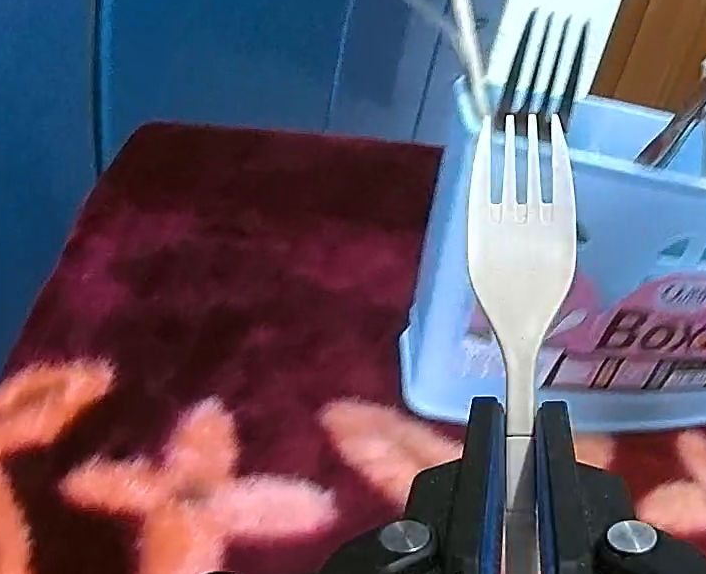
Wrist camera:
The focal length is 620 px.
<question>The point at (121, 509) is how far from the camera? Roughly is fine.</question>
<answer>21 cm</answer>
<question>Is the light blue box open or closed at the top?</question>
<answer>It is open at the top, with utensils sticking out.</answer>
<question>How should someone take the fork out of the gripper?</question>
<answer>Hold its neck, avoiding the tines.</answer>
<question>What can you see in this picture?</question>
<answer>A gripper holds a pale fork upright in front of a light blue box of utensils, which sits on a dark red cloth with orange and pink flowers.</answer>
